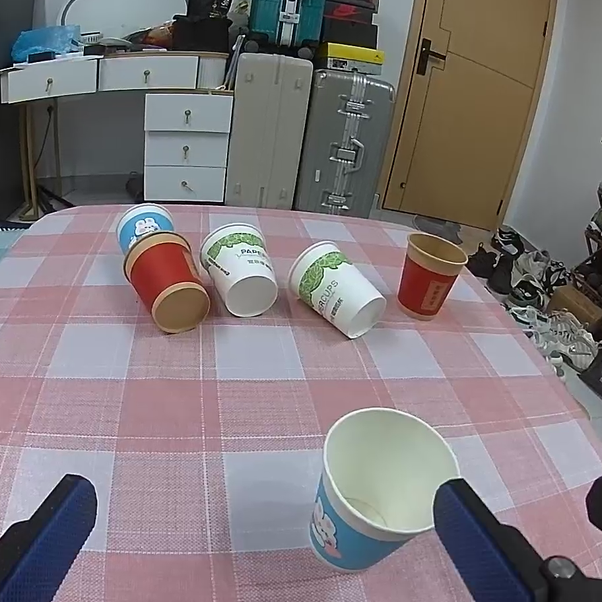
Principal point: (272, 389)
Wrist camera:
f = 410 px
Assuming the axes x right, y up, z forward, what is the location of the cartoon rabbit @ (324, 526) in mm relative to the camera?
=> (32, -87, 200)
